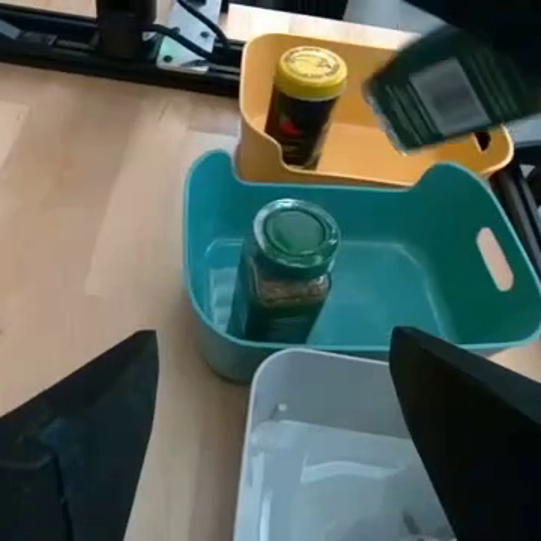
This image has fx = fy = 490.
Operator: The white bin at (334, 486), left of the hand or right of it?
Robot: Right
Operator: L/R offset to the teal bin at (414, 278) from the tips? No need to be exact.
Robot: 13 cm to the right
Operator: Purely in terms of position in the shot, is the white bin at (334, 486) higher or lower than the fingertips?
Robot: Lower
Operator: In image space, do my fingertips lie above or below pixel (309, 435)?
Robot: Above
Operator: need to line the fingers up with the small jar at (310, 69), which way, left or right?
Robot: Right
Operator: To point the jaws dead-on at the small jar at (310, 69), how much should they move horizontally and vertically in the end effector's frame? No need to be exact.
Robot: 5 cm to the right, 7 cm up
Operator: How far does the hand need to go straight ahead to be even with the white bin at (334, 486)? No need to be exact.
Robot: 12 cm
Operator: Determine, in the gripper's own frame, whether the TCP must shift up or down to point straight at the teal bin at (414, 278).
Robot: Down
